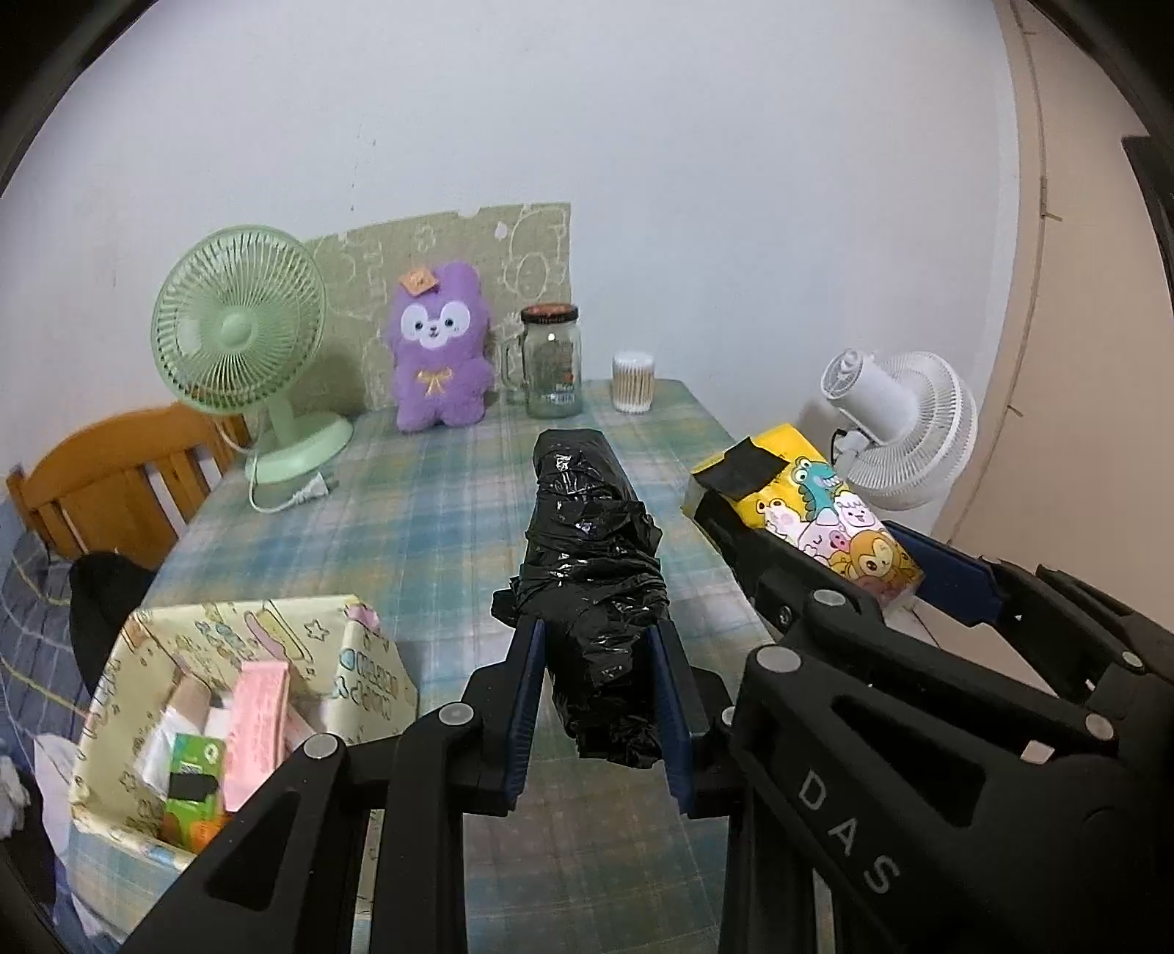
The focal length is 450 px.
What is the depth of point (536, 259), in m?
0.559
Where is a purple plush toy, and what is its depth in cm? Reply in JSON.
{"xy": [438, 329], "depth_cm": 51.3}
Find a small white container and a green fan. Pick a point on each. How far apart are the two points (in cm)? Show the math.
Small white container: at (633, 369), depth ≈ 55.9 cm
Green fan: at (238, 319), depth ≈ 32.5 cm
Gap across the image ≈ 41.6 cm
Depth gap = 55.9 - 32.5 = 23.4 cm
Distance = √(gap across the image² + depth gap²) = √(41.6² + 23.4²) = 47.7 cm
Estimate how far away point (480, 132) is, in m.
0.427
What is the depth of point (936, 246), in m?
0.606
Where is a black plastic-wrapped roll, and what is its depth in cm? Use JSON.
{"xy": [588, 577], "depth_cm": 12.6}
